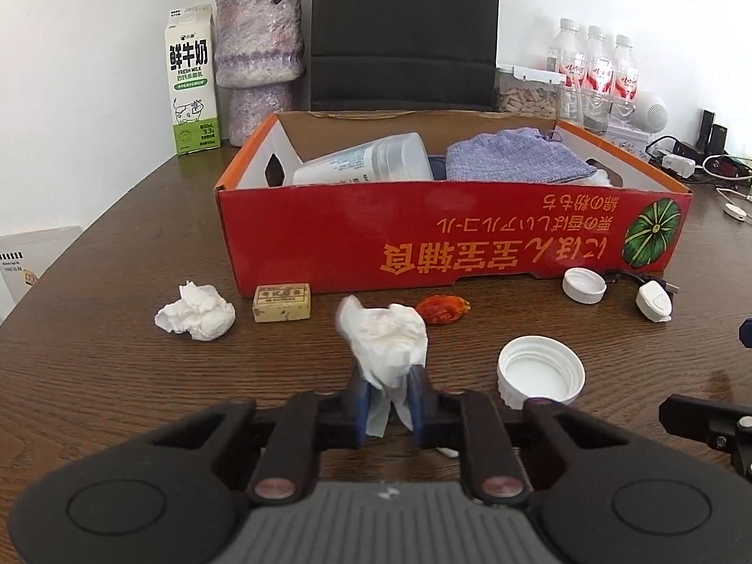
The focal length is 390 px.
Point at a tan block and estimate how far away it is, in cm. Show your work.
Location: (283, 302)
Endpoints: (252, 304), (311, 301)
Apparent size = √((311 - 252)² + (304 - 301)²) = 59 px
True size ≈ 3.3 cm
Depth = focal length · true size / apparent size = 390 · 3.3 / 59 = 21.8 cm
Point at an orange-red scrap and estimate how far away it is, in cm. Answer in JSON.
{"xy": [442, 309], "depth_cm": 20.8}
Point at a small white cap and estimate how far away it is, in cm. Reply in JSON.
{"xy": [584, 285], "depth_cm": 23.0}
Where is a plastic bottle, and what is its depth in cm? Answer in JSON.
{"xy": [362, 167], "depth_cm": 21.1}
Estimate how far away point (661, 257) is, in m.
0.256
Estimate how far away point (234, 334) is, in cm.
20.1
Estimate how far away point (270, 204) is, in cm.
19.2
